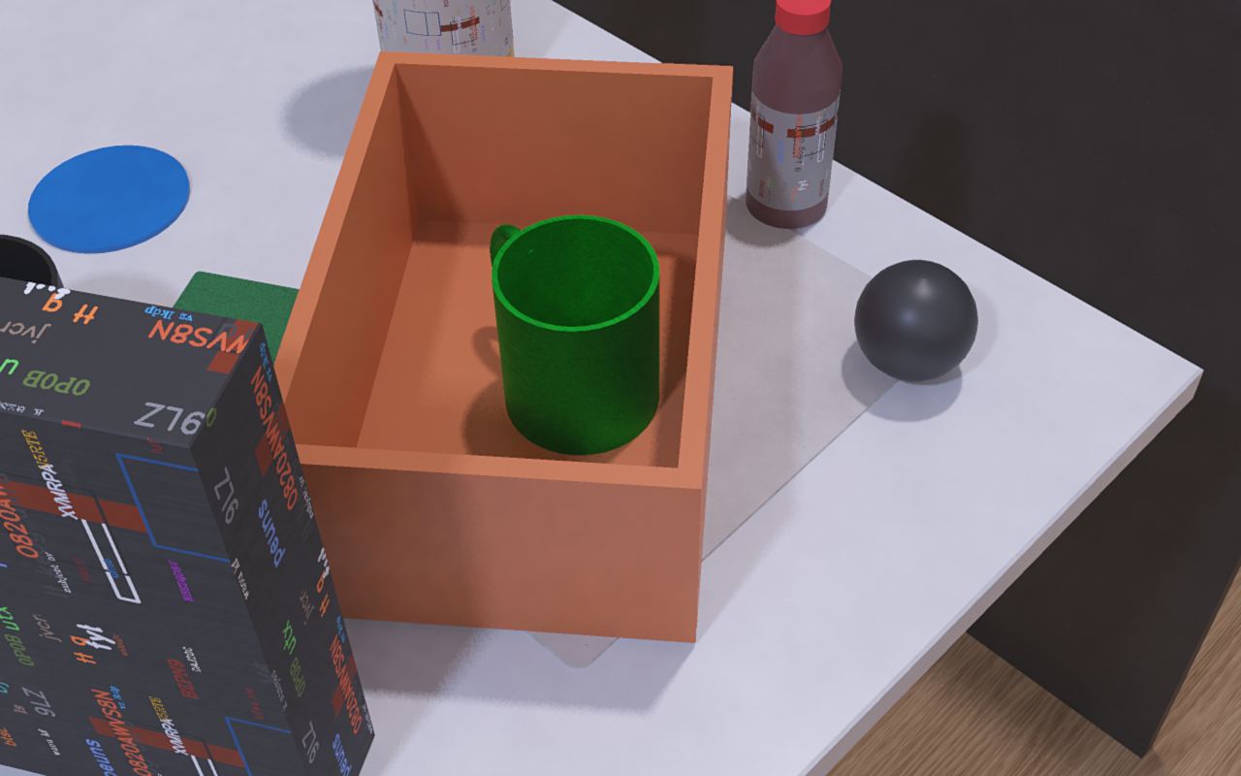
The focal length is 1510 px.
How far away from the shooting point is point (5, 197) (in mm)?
967

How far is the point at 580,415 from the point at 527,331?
61mm

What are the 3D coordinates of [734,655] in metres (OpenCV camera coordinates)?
(0.055, 0.129, 0.730)

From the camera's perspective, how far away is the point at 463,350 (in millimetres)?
862

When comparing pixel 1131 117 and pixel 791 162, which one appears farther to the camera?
pixel 1131 117

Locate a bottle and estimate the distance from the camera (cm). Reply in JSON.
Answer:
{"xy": [793, 117], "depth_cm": 86.7}

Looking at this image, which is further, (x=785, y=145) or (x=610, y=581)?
(x=785, y=145)

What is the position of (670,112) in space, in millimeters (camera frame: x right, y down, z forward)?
(28, -156, 857)

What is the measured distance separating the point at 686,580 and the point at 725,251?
0.929 ft

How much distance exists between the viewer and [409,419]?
2.715ft

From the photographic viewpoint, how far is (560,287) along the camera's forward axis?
82.8 centimetres

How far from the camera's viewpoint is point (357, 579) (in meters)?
0.719

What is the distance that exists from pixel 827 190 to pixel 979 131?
37.1 cm

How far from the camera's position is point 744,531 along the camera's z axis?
780mm

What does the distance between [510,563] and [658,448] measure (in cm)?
14.2

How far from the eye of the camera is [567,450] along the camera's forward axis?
80.6cm

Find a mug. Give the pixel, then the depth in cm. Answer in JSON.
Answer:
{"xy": [584, 366], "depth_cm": 75.7}

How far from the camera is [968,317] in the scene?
0.805 m

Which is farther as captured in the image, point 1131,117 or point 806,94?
point 1131,117
